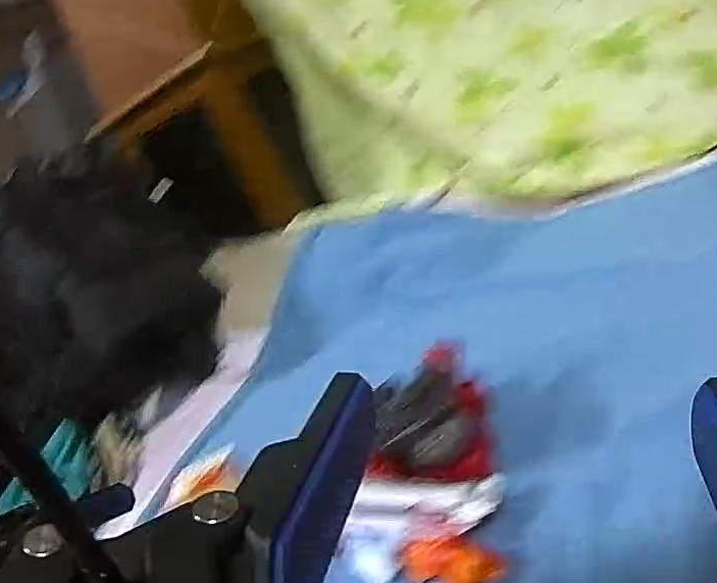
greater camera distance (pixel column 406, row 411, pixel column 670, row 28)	pixel column 670, row 28
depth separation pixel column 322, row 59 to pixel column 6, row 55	230 cm
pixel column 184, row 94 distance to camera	115 cm
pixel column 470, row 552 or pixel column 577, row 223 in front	pixel column 470, row 552
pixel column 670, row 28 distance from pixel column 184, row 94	90 cm
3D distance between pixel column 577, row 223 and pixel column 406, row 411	43 cm
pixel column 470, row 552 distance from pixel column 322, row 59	93 cm
